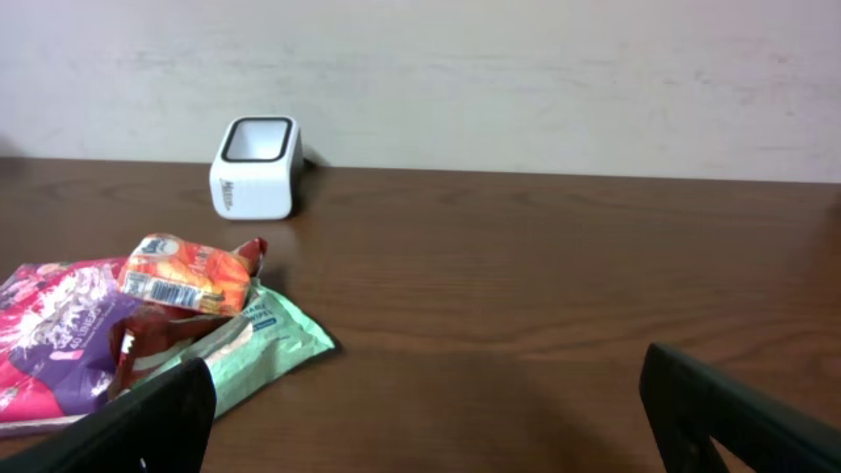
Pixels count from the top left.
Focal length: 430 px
Prompt: Measure the sideways offset of the white scanner from the jaws.
Response: 17.2 cm to the left.

Prompt: How much space is there between your fingertips and the barcode at (176, 294)?
Response: 21.9 cm.

Prompt: If the gripper moves 20 cm in the direction it points, is it still short of the white scanner, or not? Answer yes or no.
Response: Yes.

Prompt: Work out how far the gripper fingertips are from the green packet.
Response: 20.6 cm.

